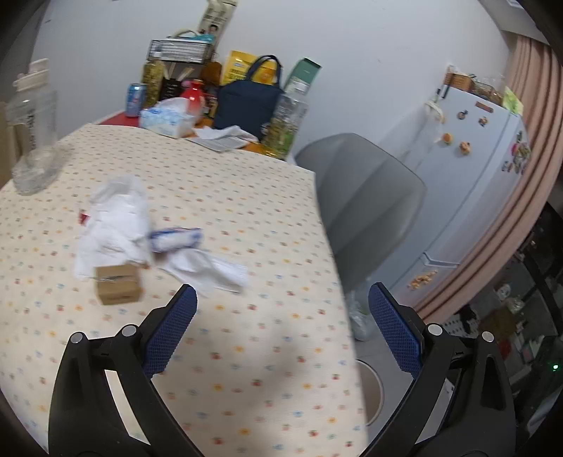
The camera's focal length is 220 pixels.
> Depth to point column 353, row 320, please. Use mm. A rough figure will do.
973 mm
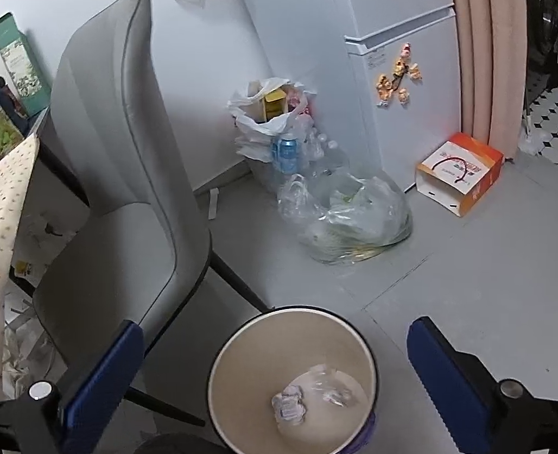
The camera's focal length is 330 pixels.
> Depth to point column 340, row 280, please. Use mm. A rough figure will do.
975 mm
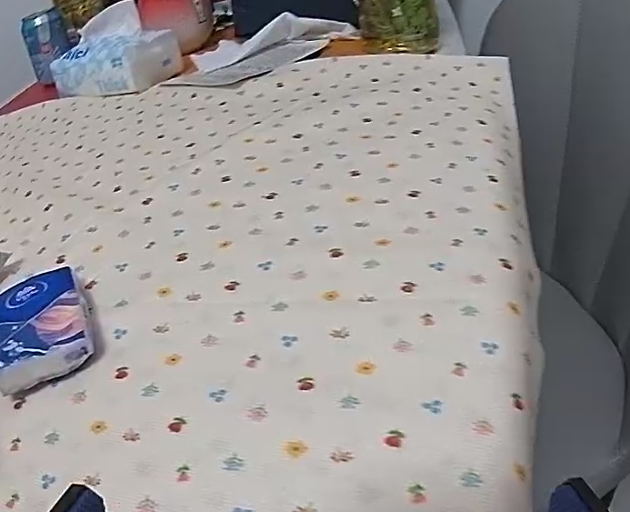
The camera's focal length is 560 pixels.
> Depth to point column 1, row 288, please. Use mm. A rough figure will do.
323 mm
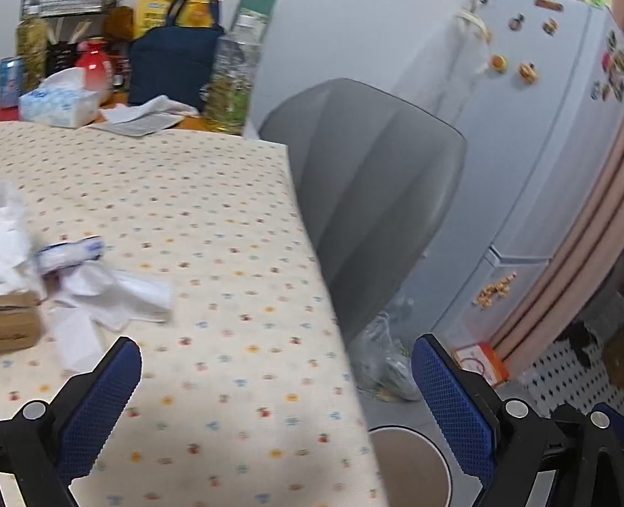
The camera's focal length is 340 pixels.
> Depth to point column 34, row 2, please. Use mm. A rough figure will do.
458 mm
